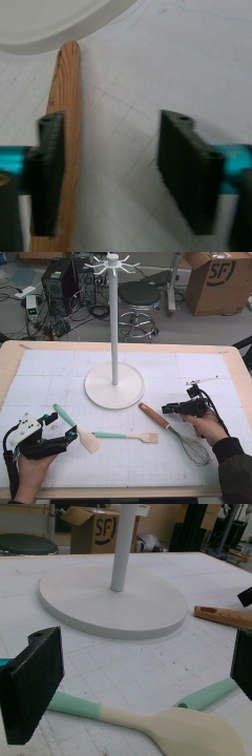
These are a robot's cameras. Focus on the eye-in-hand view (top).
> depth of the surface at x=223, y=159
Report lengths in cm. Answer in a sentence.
The surface at x=223, y=159 sits 7.0 cm from the camera.
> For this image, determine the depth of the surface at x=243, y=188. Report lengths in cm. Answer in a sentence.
From the viewpoint of this photo, the surface at x=243, y=188 is 6.7 cm away.
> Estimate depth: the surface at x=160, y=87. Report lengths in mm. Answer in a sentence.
The range from the camera to the surface at x=160, y=87 is 137 mm.
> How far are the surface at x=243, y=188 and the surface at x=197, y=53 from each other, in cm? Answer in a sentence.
The straight-line distance between the surface at x=243, y=188 and the surface at x=197, y=53 is 8.5 cm.
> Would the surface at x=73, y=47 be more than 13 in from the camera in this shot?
No
